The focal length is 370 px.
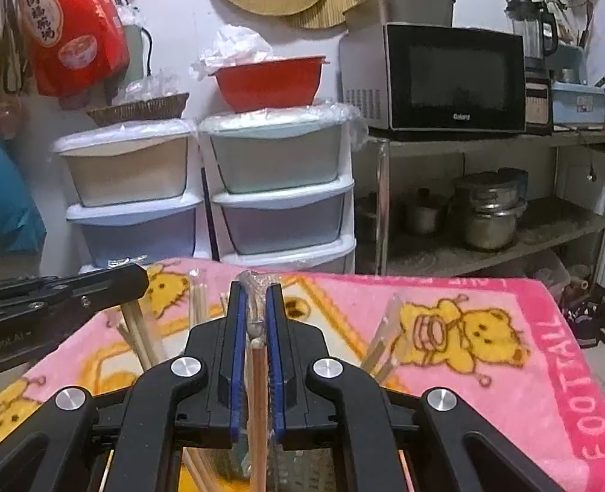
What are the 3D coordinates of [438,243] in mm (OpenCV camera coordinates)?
(429, 0, 1112)

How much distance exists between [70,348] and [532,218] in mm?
1508

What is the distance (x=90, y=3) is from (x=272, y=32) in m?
0.546

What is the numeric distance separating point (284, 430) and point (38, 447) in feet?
0.166

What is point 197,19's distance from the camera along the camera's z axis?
918mm

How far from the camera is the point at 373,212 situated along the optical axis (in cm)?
114.6

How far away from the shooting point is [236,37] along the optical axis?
83.1 centimetres

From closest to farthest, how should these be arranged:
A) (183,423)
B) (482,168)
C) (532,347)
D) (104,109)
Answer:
(183,423)
(532,347)
(104,109)
(482,168)

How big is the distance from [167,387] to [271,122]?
0.723 meters

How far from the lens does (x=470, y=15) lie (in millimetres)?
1111

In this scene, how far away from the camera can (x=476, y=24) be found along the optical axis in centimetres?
112.8

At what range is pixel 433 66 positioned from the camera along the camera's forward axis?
2.491ft

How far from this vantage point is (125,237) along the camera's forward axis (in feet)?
2.674

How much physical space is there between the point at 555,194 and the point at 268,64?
5.013 feet

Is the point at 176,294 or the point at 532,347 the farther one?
the point at 176,294

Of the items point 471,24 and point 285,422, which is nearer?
point 285,422

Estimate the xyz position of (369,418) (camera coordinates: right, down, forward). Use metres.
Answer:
(0.015, 0.036, 0.070)

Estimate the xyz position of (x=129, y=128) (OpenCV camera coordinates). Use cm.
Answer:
(-37.2, -25.0, 70.8)

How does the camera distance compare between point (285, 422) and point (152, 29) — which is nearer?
point (285, 422)

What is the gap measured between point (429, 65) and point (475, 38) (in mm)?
150

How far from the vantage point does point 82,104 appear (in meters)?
0.889

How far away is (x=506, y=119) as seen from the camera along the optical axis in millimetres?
804

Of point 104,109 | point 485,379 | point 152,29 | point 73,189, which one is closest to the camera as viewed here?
point 485,379
